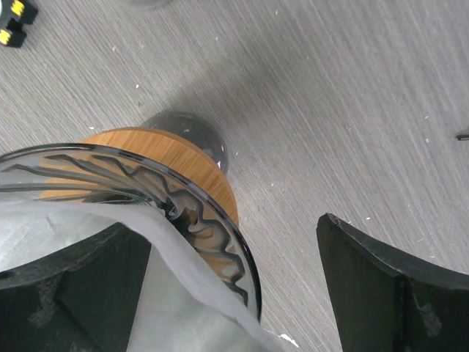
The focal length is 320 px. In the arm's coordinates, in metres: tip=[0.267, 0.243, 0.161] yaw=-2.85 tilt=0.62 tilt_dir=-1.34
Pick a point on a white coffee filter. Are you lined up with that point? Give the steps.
White coffee filter: pixel (20, 235)
Spot straight below the gripper: (233, 218)
Gap right in the picture ≈ -0.072 m
Gap up in the picture ≈ 0.010 m (measured parallel to the ground, though from here the point appears below the landing spot)
Picture right, in the arm's axes = (cos(yaw), sin(yaw)) = (cos(-2.85), sin(-2.85)) = (-0.958, -0.287)
Picture up, in the arm's axes = (-sin(yaw), cos(yaw)) = (0.287, -0.958)
Move = gap right × picture right + gap up × picture up = -0.072 × (-0.958, -0.287) + 0.010 × (0.287, -0.958) = (0.072, 0.011) m
Target = tip + move = (0.267, 0.243) + (0.072, 0.011) = (0.339, 0.254) m
Length of the move = √(0.072² + 0.011²) = 0.073 m
Lined up (within 0.02 m)? 0.073 ≥ 0.02, so no
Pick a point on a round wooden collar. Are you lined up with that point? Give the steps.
Round wooden collar: pixel (154, 144)
Spot straight below the gripper: (233, 218)
Gap right in the picture ≈ -0.036 m
Gap up in the picture ≈ 0.034 m
Picture right, in the arm's axes = (cos(yaw), sin(yaw)) = (cos(-2.85), sin(-2.85)) = (-0.958, -0.287)
Picture up, in the arm's axes = (-sin(yaw), cos(yaw)) = (0.287, -0.958)
Move = gap right × picture right + gap up × picture up = -0.036 × (-0.958, -0.287) + 0.034 × (0.287, -0.958) = (0.044, -0.022) m
Target = tip + move = (0.267, 0.243) + (0.044, -0.022) = (0.311, 0.221) m
Length of the move = √(0.044² + (-0.022)²) = 0.049 m
Lined up (within 0.02 m)? 0.049 ≥ 0.02, so no
